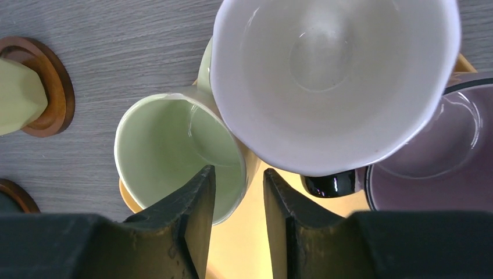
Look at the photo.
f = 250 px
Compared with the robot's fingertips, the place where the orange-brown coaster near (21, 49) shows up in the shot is higher.
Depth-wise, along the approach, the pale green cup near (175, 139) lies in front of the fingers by 4.8 centimetres.
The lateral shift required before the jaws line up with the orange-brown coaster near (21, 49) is 22.7 centimetres to the left.
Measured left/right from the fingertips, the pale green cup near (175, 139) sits 5.1 centimetres to the left.
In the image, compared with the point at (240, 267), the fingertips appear higher.
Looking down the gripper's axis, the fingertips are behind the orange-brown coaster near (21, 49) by 15.8 centimetres.
